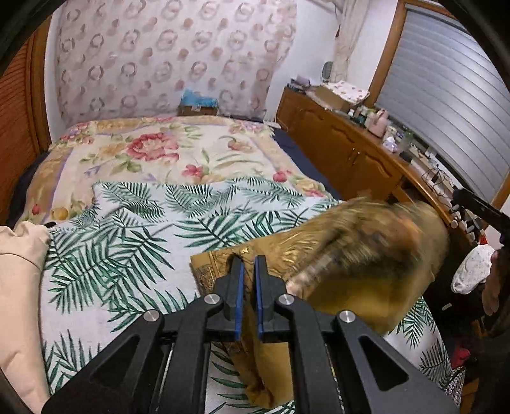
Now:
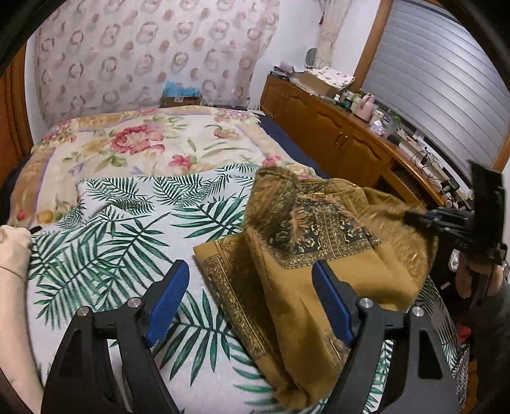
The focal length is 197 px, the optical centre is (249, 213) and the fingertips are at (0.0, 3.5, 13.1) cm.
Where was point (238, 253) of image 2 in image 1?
[228, 264]
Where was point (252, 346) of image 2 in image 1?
[229, 344]
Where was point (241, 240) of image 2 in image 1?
[232, 254]
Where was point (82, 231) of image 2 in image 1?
[96, 233]
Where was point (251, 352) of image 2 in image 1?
[228, 349]
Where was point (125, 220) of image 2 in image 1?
[134, 227]
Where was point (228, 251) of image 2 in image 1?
[219, 262]
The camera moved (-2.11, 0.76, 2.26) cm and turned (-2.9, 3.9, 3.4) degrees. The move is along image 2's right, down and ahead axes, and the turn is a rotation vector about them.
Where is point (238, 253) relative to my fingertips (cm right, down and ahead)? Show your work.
Match in image 1: (228, 264)
Lens distortion: small
Without the rotation = (228, 264) rotated by (2.9, -3.9, -3.4) degrees = (217, 255)
Parallax in x = 217 - 238 = -21 px
Pixels from centre = 217 - 249 = -32 px
Depth = (focal length × move right - pixels from centre × move ahead) / parallax = (197 × (-2.11) - (-32) × 2.26) / (-21) = (-415.67 - (-72.32)) / (-21) = -343.35 / (-21) = 16.4 cm
Right of the camera = (x - centre x) × depth / focal length = (238 - 249) × 16.4 / 197 = -0.9 cm
Down from the camera = (y - centre y) × depth / focal length = (253 - 213) × 16.4 / 197 = 3.3 cm
Offset = (right, down, depth) - fingertips = (-0.9, 3.3, 16.4) - (0.0, 3.5, 13.1) = (-0.9, -0.2, 3.3) cm
Between the fingers? no
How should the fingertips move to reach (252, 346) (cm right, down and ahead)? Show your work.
Match in image 1: (229, 344)
Lens distortion: too large to triangulate
Estimated depth ≈ 11.7 cm
Right of the camera ≈ 0.2 cm
Down from the camera ≈ 9.4 cm
Offset = (right, down, depth) - fingertips = (0.2, 9.4, 11.7) - (0.0, 3.5, 13.1) = (0.2, 5.9, -1.4) cm
Between the fingers? no
